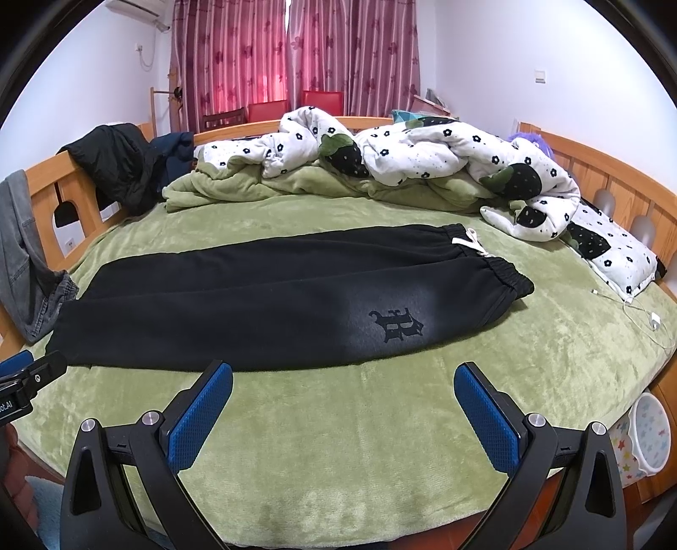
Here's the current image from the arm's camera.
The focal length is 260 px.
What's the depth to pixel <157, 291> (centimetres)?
approx. 42.7 centimetres

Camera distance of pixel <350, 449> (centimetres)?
approx. 23.2 centimetres

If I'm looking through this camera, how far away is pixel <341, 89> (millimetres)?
approx. 1868 millimetres

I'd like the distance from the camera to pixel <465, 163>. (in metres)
approx. 0.660 metres

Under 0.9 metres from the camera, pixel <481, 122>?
no

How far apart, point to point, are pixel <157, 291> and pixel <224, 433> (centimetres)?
approx. 34.6 centimetres

